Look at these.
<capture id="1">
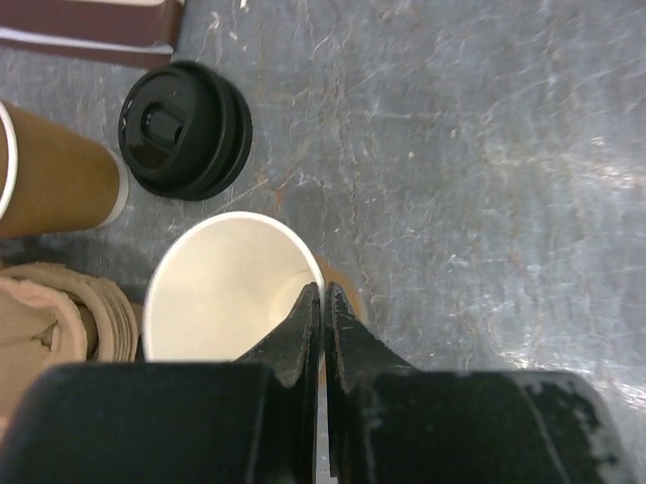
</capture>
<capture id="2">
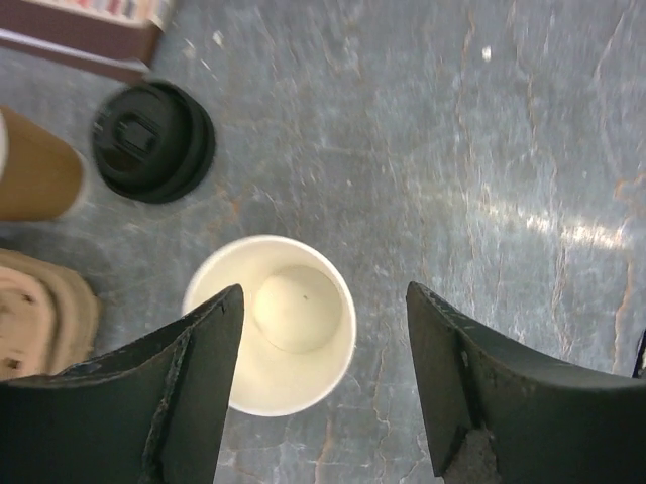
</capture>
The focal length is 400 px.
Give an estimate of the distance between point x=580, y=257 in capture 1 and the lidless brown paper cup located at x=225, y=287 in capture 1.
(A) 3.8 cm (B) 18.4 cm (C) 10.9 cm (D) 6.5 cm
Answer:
(B)
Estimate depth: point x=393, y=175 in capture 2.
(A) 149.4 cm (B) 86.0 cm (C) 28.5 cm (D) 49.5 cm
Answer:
(C)
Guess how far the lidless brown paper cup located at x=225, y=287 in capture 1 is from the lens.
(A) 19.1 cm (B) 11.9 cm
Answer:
(A)
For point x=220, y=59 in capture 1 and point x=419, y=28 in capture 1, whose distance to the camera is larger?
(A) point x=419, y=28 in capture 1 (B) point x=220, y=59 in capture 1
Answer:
(B)
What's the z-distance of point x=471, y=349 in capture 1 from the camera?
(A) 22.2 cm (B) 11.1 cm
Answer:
(A)
